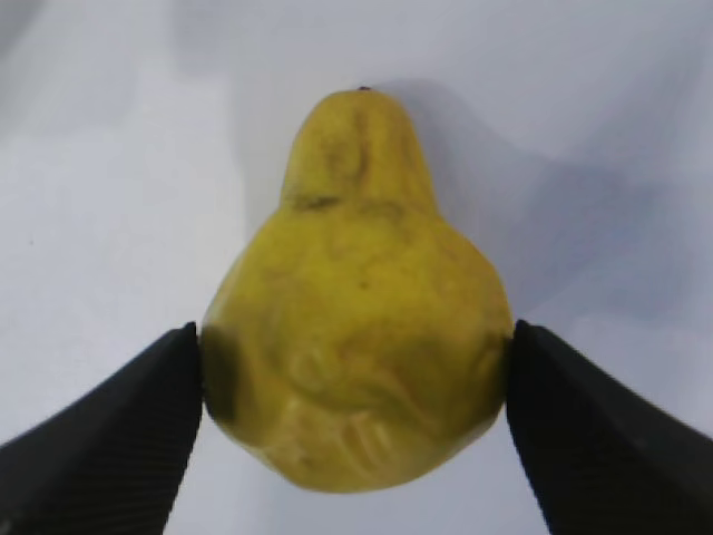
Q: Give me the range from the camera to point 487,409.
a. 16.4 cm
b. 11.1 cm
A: b.
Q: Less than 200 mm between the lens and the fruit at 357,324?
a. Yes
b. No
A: a.
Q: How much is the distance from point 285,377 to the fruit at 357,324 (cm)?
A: 1.6 cm.
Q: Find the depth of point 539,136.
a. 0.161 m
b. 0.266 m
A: a.
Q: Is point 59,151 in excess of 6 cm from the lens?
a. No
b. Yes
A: b.
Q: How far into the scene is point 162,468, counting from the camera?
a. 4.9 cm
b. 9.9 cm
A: b.
